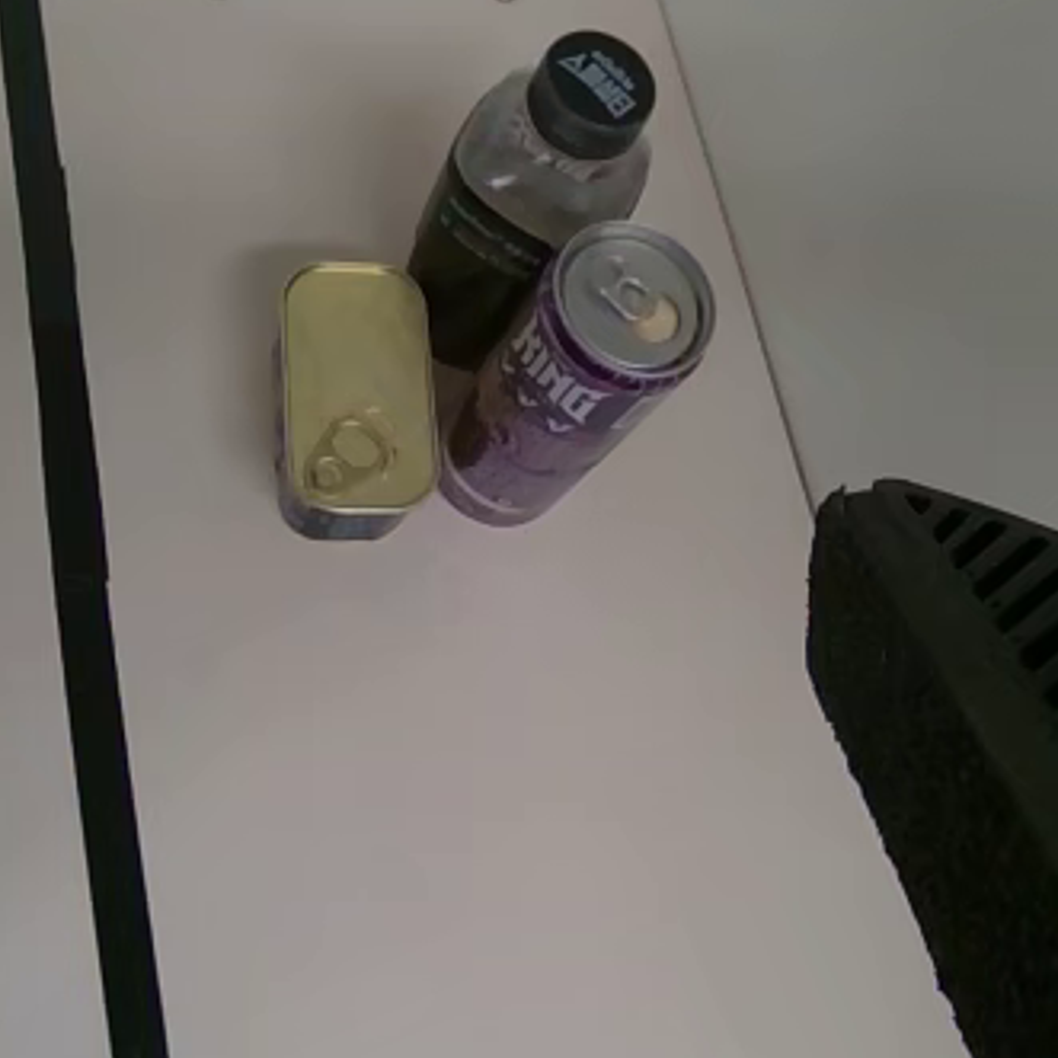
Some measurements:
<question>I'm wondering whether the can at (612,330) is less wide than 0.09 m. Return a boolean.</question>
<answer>true</answer>
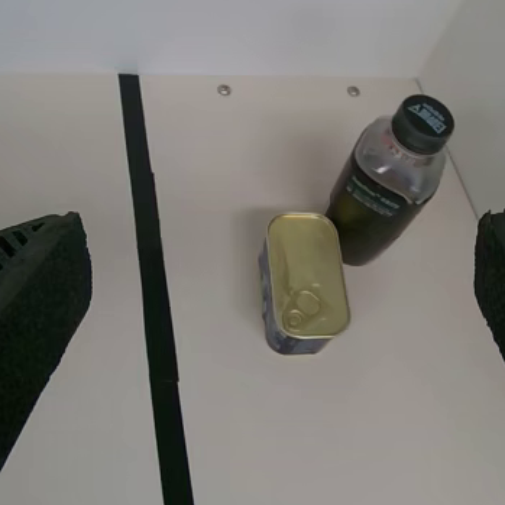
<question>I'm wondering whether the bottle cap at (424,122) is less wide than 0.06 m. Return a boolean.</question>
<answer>true</answer>
